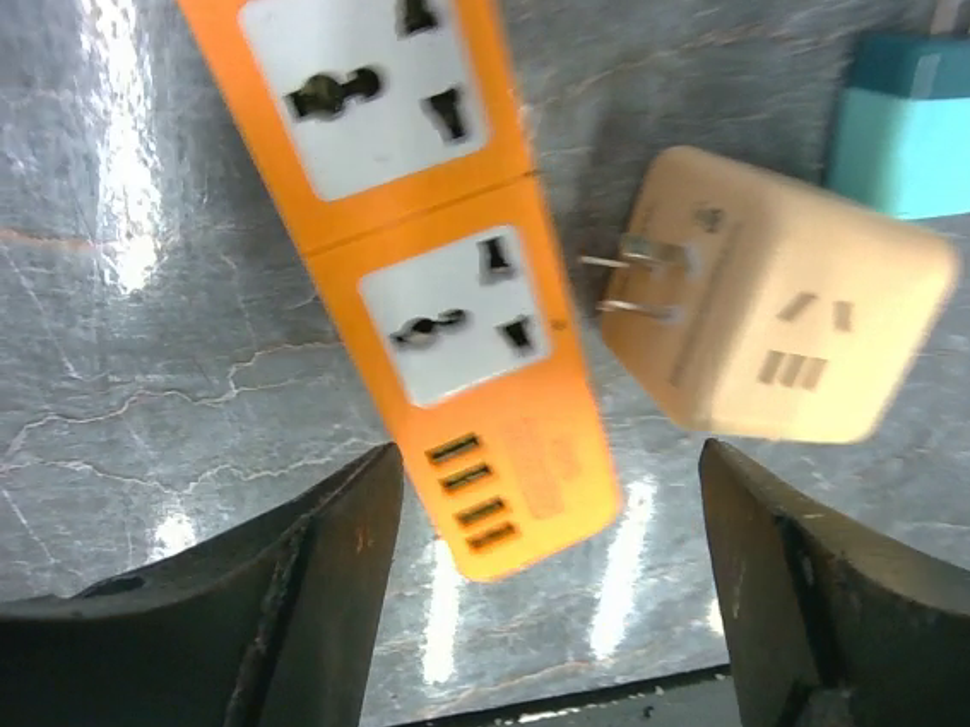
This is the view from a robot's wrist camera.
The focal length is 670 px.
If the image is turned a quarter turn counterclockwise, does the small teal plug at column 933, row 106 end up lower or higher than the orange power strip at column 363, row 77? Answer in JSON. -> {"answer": "higher"}
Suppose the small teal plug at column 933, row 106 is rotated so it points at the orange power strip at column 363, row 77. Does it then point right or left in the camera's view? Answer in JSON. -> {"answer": "left"}
